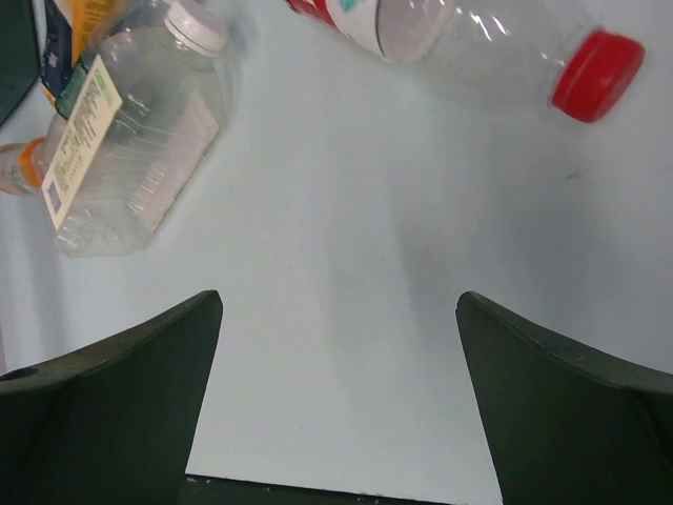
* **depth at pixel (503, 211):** 21.4 cm.
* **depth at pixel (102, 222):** 34.1 cm.
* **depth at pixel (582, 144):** 19.3 cm.
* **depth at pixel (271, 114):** 30.3 cm.
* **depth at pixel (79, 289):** 49.3 cm.
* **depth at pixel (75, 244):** 34.4 cm.
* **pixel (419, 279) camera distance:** 24.2 cm.
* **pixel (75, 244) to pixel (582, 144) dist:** 37.3 cm.
